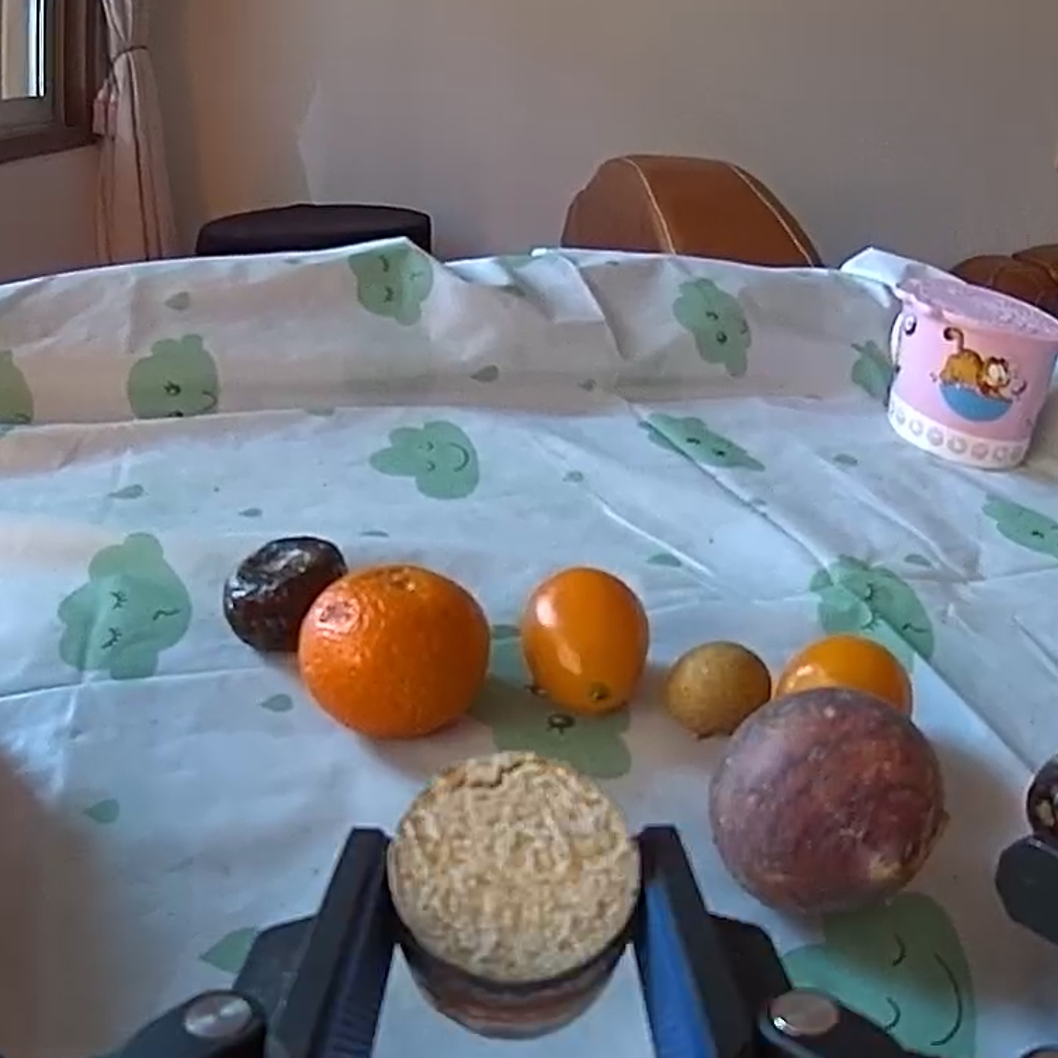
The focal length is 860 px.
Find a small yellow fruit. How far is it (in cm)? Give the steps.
Pixel: (718, 684)
Endpoints: (676, 720), (753, 653)
Size in pixels = √((753 - 676)² + (720 - 653)²) = 102 px
Actual size ≈ 2.6 cm
Distance from the camera = focal length · actual size / size in pixels = 860 · 2.6 / 102 = 21.9 cm
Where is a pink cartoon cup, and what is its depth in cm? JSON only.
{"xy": [975, 356], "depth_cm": 37.7}
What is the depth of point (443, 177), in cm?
224.4
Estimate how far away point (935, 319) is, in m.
0.383
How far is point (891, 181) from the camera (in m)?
2.179
